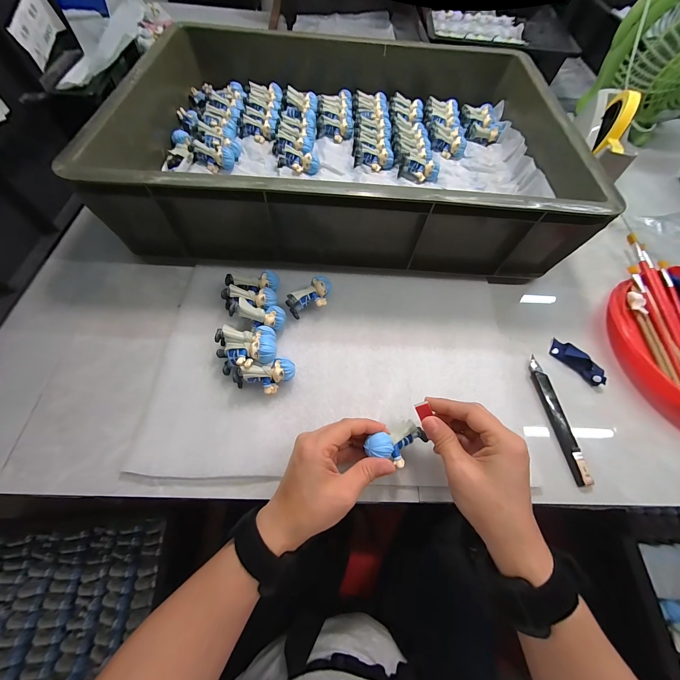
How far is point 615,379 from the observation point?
1.127 ft

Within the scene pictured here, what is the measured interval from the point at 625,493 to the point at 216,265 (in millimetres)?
541

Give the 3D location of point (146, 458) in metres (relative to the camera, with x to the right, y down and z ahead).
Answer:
(-0.188, 0.116, 0.279)

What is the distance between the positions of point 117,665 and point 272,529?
0.14 m

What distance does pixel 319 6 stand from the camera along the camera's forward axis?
75.0 centimetres

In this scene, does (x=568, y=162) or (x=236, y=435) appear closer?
(x=236, y=435)

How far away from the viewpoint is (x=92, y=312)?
0.36 metres

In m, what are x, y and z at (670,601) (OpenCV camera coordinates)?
(0.459, 0.364, 0.397)

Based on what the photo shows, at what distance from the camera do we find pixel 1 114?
0.976 ft

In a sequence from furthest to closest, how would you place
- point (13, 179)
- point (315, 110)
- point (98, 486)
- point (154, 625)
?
1. point (315, 110)
2. point (13, 179)
3. point (98, 486)
4. point (154, 625)

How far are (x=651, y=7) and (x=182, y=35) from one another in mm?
781

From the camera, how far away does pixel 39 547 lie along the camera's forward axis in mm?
692

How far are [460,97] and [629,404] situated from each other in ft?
1.92

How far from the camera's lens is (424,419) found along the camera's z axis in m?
0.26

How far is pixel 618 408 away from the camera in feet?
1.08

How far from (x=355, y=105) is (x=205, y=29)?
27.1cm

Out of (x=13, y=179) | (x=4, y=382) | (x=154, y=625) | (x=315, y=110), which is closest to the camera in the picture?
(x=154, y=625)

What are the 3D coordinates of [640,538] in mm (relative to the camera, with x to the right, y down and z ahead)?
(452, 300, 430)

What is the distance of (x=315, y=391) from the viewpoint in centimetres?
32.2

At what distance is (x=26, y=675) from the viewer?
1.940ft

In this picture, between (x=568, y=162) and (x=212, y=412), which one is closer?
(x=212, y=412)

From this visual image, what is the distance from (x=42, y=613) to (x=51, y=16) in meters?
1.08

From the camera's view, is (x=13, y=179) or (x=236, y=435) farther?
(x=13, y=179)
